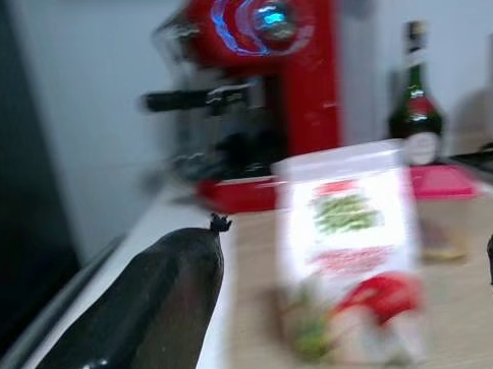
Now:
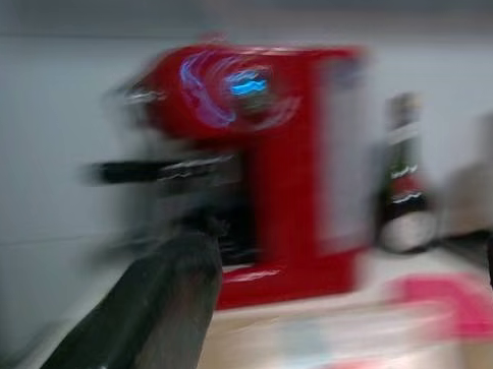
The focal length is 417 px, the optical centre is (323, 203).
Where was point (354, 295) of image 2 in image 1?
hidden
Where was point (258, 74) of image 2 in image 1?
[279, 5]
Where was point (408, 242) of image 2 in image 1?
[417, 160]
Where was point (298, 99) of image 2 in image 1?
[314, 27]
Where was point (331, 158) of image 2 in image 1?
[344, 80]
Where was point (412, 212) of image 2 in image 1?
[419, 134]
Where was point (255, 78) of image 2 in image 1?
[276, 9]
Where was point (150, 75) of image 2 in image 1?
[185, 12]
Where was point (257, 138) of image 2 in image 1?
[280, 64]
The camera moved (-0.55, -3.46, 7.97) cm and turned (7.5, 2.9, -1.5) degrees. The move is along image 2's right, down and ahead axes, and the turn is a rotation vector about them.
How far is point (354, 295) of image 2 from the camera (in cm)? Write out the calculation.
Same point in image 1: hidden, so can't triangulate
Depth ≈ 47.7 cm
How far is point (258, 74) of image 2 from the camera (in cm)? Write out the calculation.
Same point in image 1: (279, 5)
Lens distortion: small
With the camera's turn undone = (279, 5) rotated by (-7.5, -2.9, 1.5) degrees = (265, 66)
Shift in y = 66 - 74 = -8 px, too small to triangulate
Depth ≈ 40.6 cm
